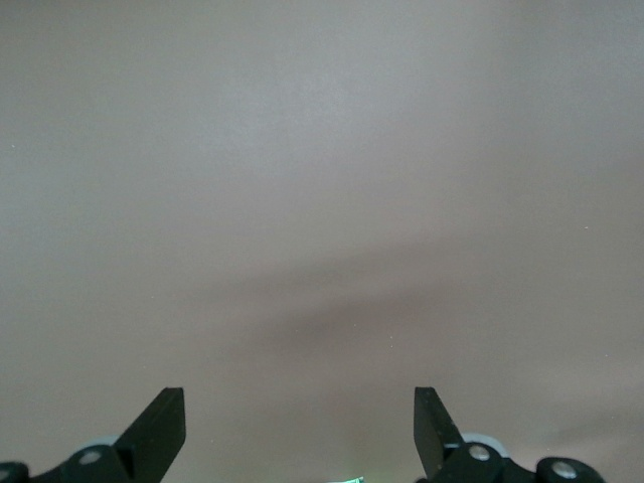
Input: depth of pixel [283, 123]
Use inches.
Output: 22
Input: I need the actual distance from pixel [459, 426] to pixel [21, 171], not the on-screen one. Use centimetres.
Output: 78
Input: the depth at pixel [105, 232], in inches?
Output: 22
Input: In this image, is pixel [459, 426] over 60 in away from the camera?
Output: Nope
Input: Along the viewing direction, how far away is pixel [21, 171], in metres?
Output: 0.55
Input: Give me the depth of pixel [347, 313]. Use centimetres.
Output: 61
